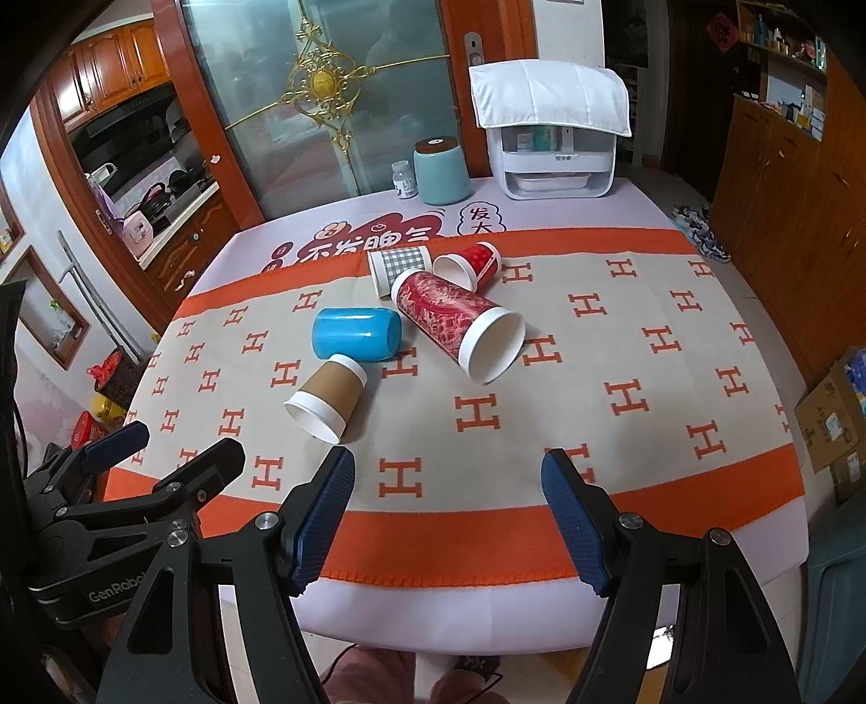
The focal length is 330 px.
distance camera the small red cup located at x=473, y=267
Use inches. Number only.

17.7

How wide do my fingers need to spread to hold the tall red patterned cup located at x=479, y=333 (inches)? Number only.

3.0

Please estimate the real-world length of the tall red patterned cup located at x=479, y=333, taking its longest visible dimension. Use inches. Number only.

7.1

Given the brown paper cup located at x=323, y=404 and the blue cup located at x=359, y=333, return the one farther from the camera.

blue cup

